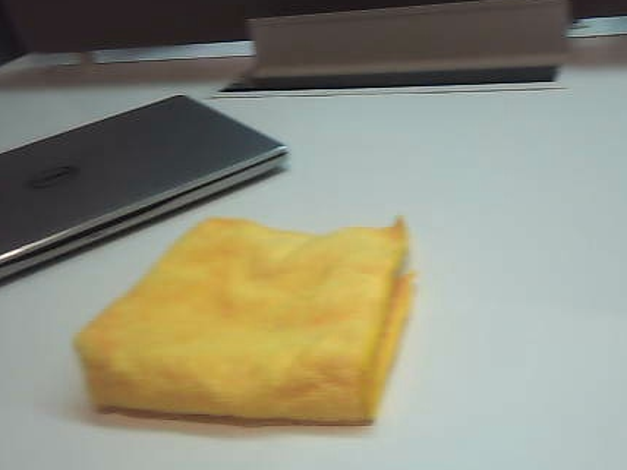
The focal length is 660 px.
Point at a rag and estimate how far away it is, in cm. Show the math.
Position in the image: (252, 322)
Opposite edges: (93, 320), (403, 323)
Span in pixels = sqrt((403 - 93)^2 + (323 - 320)^2) = 310 px
Physical span ≈ 15.8 cm
Distance from the camera = focal length * physical span / span in pixels = 660 * 15.8 / 310 = 33.6 cm
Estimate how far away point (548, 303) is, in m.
0.349
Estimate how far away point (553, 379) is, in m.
0.302
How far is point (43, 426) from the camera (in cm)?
32.8
